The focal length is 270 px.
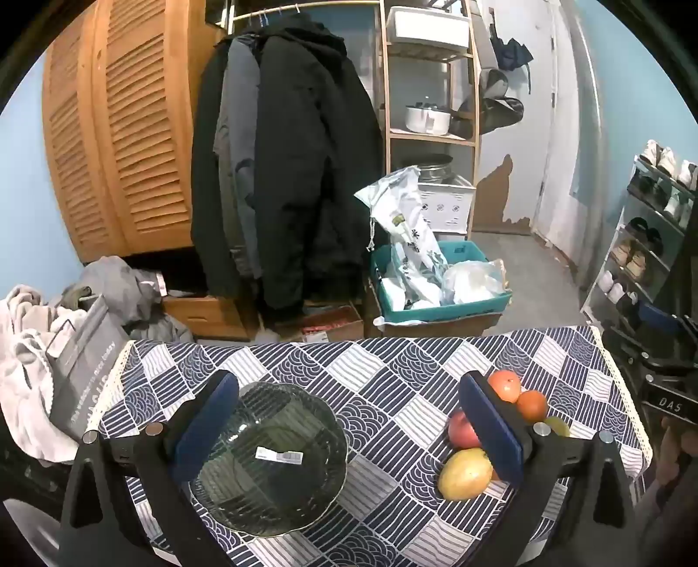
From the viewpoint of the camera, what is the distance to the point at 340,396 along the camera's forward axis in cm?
40.8

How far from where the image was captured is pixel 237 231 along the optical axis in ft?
1.933

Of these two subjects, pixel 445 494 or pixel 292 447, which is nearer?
pixel 445 494

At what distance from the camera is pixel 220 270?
2.126ft

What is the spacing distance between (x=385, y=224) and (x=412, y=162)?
44.6cm

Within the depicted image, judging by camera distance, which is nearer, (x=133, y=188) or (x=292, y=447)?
(x=292, y=447)

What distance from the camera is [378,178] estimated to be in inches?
26.53

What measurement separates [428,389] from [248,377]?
315mm

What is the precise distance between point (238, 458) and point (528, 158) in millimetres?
2055

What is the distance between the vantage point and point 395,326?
0.622 meters

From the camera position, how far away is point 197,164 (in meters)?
0.512

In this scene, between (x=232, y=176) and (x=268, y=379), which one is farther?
(x=232, y=176)

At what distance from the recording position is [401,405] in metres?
0.386

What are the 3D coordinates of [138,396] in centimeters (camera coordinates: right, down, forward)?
(-41.4, 20.2, 38.2)

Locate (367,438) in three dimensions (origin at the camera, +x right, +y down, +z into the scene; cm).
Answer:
(2.8, 20.6, 34.3)

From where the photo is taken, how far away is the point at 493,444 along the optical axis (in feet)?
0.247

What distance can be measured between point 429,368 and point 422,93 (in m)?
0.985
